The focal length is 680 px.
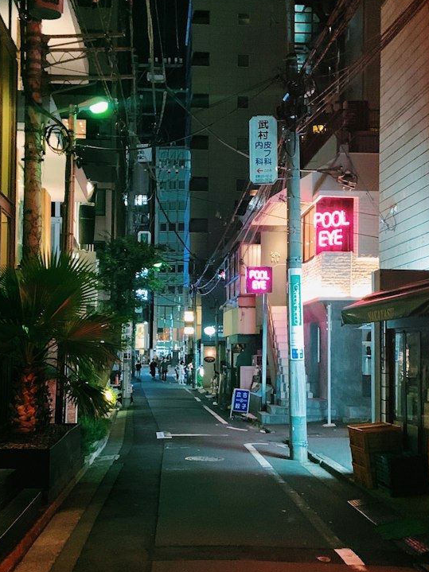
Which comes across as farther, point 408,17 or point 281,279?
point 281,279

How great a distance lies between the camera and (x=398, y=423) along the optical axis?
44.8ft

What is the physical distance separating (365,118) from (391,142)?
39.3 ft

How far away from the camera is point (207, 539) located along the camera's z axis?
26.9 feet

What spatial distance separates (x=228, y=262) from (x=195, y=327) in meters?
13.8

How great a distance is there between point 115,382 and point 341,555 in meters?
24.0

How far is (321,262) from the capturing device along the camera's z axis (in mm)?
22865

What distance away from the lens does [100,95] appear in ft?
61.4

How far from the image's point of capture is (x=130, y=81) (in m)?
23.8

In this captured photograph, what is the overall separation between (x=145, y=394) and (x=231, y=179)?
31.1 m

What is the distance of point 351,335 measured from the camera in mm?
25056

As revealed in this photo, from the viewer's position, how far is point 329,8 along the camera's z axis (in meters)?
46.0

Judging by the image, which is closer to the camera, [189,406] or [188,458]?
[188,458]

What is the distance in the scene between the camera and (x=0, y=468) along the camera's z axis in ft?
31.0

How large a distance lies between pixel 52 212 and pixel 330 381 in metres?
11.8

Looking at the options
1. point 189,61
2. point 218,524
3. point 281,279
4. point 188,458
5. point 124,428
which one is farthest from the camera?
point 189,61

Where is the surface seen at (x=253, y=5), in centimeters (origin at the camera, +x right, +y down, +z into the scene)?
(377, -2761, 6911)

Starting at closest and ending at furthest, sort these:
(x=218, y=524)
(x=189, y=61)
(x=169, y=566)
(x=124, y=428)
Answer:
(x=169, y=566) < (x=218, y=524) < (x=124, y=428) < (x=189, y=61)

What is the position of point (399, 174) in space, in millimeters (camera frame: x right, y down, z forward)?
(3766, -2249, 14187)

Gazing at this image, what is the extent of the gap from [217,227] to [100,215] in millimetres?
27340

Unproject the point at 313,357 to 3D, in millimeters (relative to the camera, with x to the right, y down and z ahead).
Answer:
(4034, 2942, 27701)

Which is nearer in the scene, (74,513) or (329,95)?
(74,513)

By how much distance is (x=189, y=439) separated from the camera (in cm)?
1962
